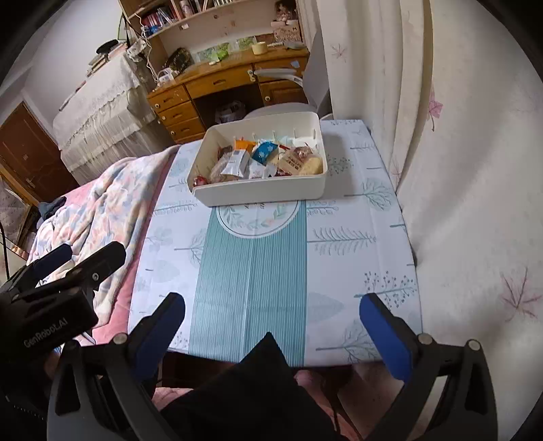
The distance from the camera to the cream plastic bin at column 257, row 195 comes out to 45 centimeters.
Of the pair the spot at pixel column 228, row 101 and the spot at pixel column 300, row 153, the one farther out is the spot at pixel column 228, row 101.
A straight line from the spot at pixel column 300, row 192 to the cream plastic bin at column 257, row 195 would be 9 centimeters long.
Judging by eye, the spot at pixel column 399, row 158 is 36 centimeters from the camera.
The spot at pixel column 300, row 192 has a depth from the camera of 44 centimeters.
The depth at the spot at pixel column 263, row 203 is 48 centimeters.
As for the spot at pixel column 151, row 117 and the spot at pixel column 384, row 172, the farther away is the spot at pixel column 151, row 117.
